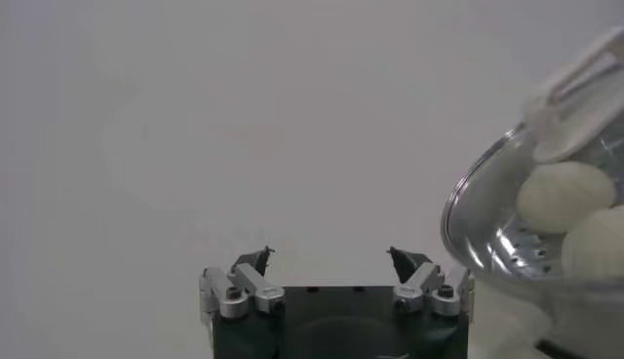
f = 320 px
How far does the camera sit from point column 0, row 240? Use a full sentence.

The z-distance from the camera to point column 0, row 240 is 0.335 meters.

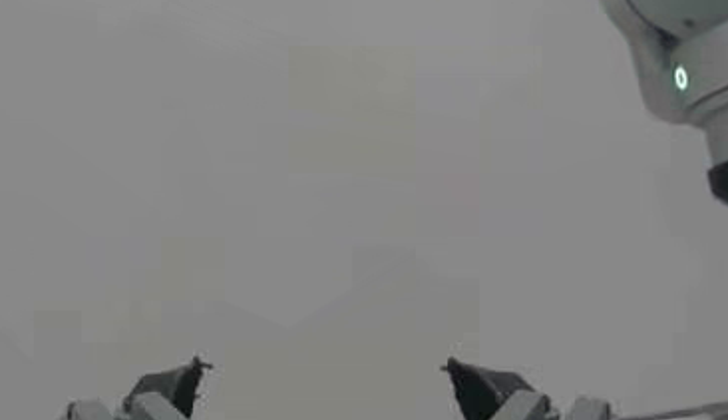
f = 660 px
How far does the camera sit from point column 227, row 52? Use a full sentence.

The z-distance from the camera to point column 227, row 52 is 0.474 meters.

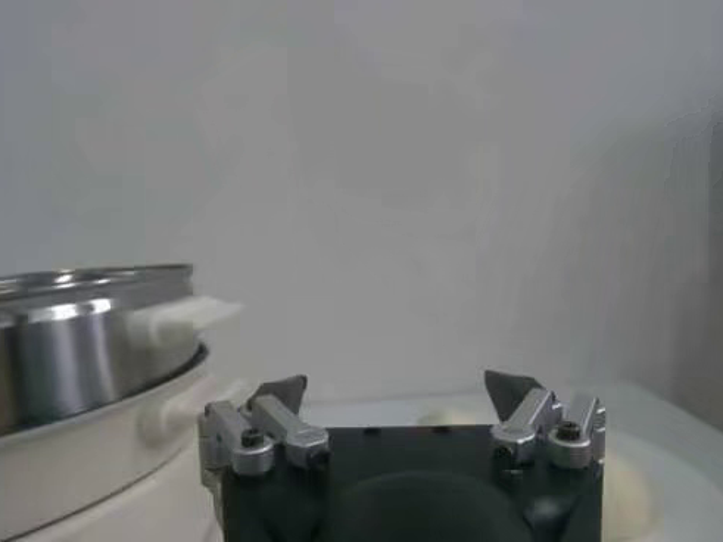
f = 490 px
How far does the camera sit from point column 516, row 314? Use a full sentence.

The z-distance from the camera to point column 516, row 314 is 0.691 meters.

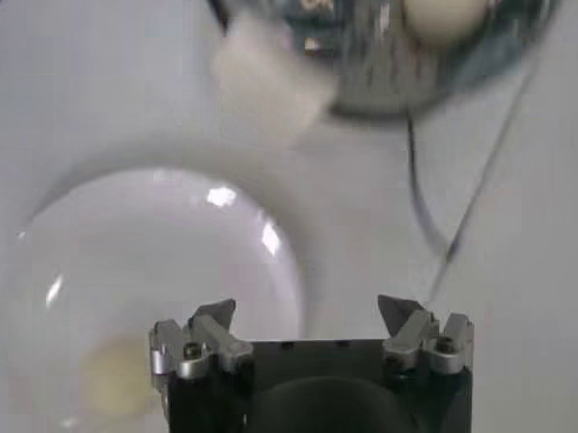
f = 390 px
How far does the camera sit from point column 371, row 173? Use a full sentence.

The z-distance from the camera to point column 371, row 173 is 0.504 meters.

